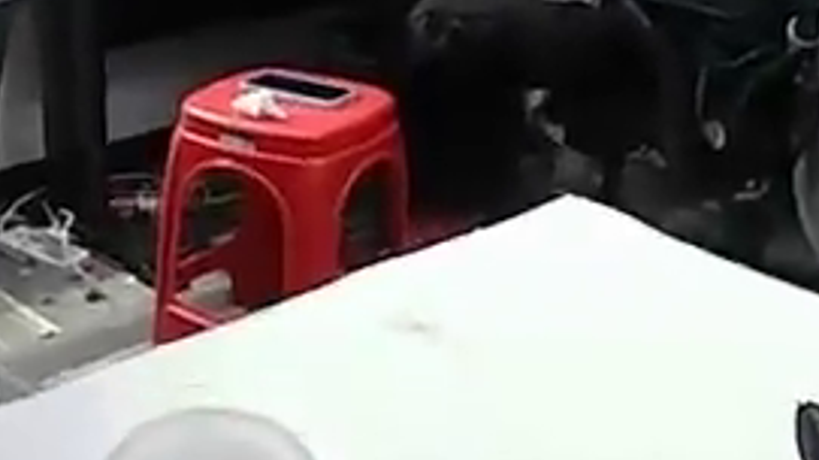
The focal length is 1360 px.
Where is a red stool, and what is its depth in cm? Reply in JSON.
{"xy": [303, 137], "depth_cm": 177.6}
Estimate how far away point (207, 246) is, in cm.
200.9
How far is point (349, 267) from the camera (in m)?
1.966
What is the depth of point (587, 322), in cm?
68.7
